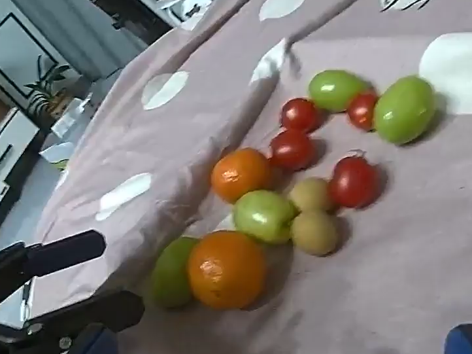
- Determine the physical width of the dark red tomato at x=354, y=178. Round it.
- approx. 3 cm
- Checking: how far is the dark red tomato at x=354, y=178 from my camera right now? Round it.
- approx. 23 cm
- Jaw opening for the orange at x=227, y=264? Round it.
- approx. 5 cm
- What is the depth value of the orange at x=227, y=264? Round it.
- approx. 22 cm
